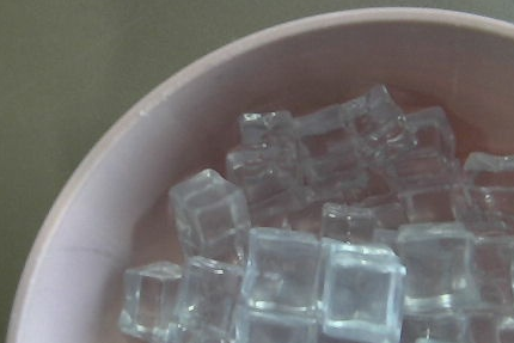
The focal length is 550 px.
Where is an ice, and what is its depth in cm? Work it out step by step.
Pixel: (362, 294)
Endpoints: (357, 340), (365, 246)
Size in pixels = √((365 − 357)² + (340 − 246)²) = 94 px
True size ≈ 2.8 cm
Distance from the camera = focal length × true size ÷ size in pixels = 550 × 2.8 ÷ 94 = 16.4 cm
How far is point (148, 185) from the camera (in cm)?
18.0
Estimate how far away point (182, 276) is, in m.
0.187
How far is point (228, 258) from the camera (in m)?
0.184
